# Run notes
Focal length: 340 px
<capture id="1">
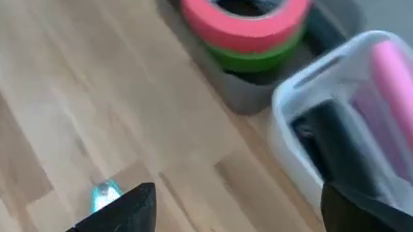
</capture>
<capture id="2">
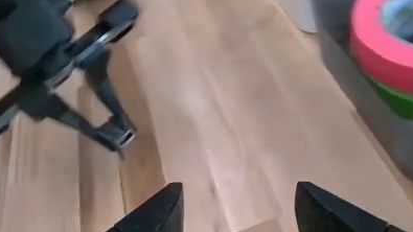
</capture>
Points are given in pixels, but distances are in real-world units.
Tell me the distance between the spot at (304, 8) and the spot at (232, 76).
3.9 inches.
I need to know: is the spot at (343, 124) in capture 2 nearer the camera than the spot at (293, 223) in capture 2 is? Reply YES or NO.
NO.
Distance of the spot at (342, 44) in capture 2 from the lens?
11.3 inches.
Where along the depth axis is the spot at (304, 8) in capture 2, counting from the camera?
13.7 inches.
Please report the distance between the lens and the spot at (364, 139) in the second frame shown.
11.1 inches.
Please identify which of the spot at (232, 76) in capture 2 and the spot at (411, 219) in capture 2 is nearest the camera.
The spot at (411, 219) in capture 2.
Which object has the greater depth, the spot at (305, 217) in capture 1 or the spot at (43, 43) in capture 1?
The spot at (43, 43) in capture 1.
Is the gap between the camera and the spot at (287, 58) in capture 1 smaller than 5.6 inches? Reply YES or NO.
NO.
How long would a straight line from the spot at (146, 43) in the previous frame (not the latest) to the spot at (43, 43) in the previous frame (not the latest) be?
4.4 inches.
